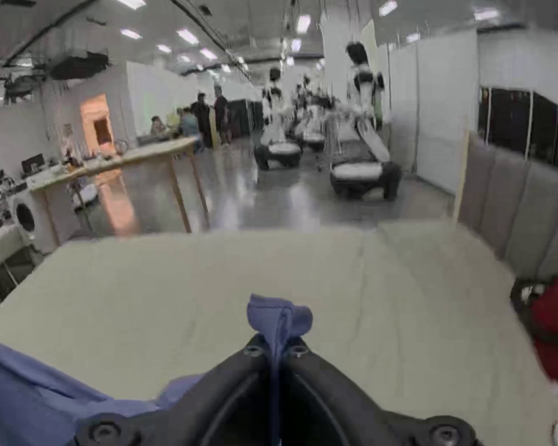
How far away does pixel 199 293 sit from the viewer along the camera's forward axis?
24.89 inches

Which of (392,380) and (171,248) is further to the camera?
(171,248)

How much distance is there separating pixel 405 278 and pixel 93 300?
950mm

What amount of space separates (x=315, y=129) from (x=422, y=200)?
2.942 metres

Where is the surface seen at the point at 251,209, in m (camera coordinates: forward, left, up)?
(2.387, 0.271, 0.130)

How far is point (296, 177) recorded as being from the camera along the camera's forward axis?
10.449 feet

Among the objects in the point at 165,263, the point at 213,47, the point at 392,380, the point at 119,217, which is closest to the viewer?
the point at 392,380

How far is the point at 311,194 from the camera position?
8.539 feet

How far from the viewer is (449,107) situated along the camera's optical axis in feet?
6.408

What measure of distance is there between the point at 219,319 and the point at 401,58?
3656 millimetres

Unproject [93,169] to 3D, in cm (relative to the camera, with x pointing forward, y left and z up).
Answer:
(152.6, 146.3, 44.0)

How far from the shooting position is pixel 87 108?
5247 mm

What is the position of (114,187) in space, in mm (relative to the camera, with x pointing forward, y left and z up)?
(4263, 3398, 773)

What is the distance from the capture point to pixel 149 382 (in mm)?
379

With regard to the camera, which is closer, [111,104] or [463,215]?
[463,215]

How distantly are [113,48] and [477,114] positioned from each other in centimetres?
848.2

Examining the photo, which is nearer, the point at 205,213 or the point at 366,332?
the point at 366,332

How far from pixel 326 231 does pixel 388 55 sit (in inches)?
144.27

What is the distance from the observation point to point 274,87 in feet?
10.201

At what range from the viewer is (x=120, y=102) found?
5.257 meters

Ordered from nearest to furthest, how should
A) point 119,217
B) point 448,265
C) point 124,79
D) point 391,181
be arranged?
point 448,265, point 391,181, point 119,217, point 124,79

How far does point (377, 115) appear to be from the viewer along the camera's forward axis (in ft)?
6.932

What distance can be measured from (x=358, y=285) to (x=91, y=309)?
79.6 cm
